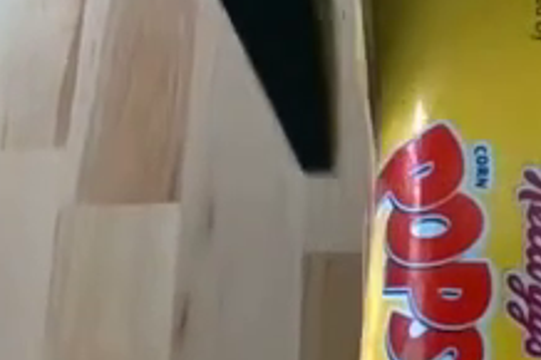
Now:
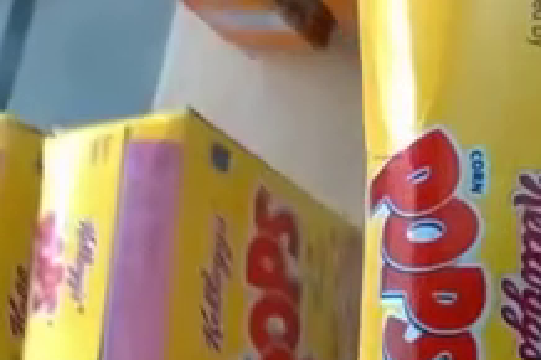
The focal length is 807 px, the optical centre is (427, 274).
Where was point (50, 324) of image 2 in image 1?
out of view
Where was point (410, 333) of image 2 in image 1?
moved
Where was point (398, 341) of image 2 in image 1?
moved
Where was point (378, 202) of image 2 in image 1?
moved
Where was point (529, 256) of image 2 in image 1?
moved
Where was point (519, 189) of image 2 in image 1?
moved
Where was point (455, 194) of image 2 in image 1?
moved
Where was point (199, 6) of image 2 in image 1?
out of view
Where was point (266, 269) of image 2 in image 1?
out of view
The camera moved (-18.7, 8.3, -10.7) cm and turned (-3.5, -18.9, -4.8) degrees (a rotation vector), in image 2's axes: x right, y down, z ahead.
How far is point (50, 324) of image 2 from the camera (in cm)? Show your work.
In image 1: out of view, so can't triangulate
Estimated depth ≈ 18.2 cm
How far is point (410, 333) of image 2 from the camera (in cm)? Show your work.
In image 1: it moved, so can't triangulate
Estimated depth ≈ 8.0 cm
